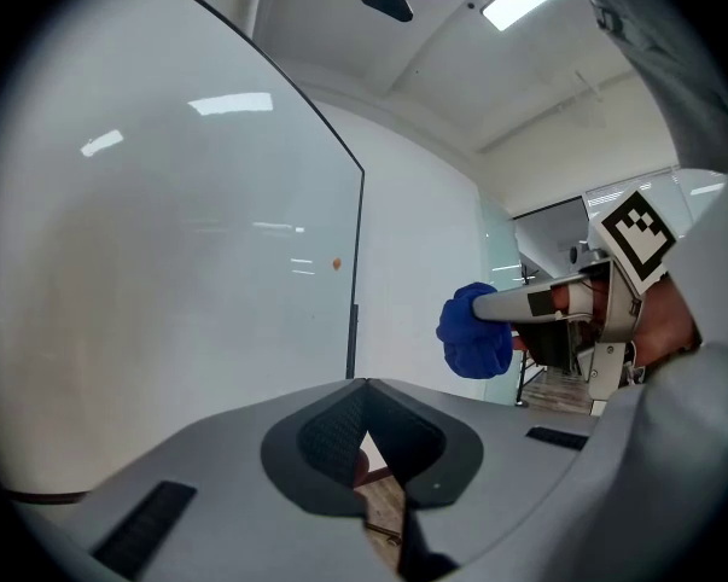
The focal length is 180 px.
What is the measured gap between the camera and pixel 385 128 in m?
1.149

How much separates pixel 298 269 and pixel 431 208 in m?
1.183

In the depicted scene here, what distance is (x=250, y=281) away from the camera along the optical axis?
31.9cm

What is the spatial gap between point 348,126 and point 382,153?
31.3 centimetres

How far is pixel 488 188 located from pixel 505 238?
2.854 feet

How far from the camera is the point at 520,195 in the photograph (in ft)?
6.041

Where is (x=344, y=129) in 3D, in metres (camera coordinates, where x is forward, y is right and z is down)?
(0.989, -0.141, -1.092)

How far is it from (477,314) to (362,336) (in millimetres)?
816

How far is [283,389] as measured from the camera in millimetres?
378

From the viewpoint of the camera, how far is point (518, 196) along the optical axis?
6.129ft

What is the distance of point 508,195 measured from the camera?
1.965 m

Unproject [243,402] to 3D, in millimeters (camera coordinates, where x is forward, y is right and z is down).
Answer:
(288, -236, 217)

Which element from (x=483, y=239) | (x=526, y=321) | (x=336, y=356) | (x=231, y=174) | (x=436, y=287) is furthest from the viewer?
(x=483, y=239)

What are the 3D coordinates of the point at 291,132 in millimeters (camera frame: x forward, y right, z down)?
(361, -189, -405)

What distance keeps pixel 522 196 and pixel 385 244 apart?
2.421 m

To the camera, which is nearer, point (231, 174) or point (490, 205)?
point (231, 174)

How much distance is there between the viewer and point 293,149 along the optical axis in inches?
14.85

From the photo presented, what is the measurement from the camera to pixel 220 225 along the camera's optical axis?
0.257 meters

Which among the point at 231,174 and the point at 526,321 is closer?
the point at 526,321

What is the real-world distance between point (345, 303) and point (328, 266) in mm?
151

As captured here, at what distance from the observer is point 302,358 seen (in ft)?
1.448

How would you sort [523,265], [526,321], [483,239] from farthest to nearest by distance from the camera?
[523,265] > [483,239] > [526,321]

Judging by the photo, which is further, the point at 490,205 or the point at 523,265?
the point at 523,265
